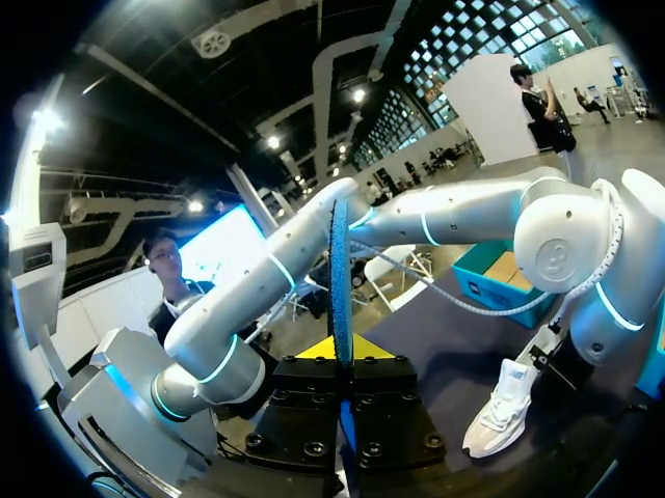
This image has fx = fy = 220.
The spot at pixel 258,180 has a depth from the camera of 648.7cm.
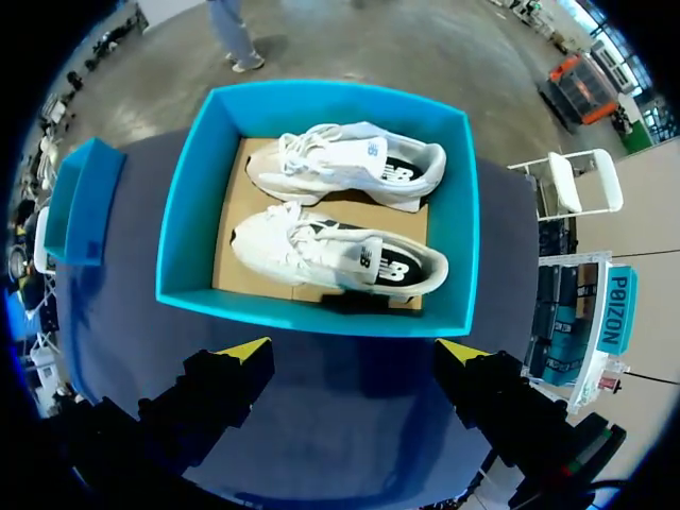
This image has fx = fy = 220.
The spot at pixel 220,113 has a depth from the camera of 24.0cm.
